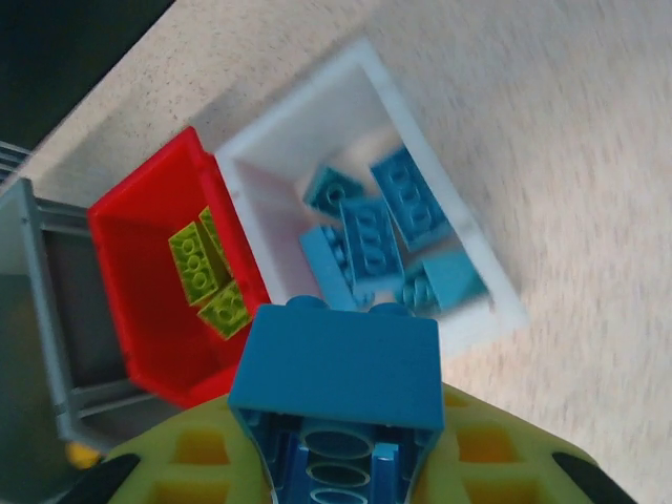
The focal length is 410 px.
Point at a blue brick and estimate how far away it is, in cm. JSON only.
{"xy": [423, 225], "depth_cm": 26.0}
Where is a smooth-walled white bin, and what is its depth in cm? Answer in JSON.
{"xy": [347, 116], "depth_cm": 27.5}
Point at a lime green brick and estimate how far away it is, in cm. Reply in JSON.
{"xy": [225, 314], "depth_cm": 32.1}
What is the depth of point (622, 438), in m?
0.227
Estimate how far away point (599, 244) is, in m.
0.240
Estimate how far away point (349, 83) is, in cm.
24.6
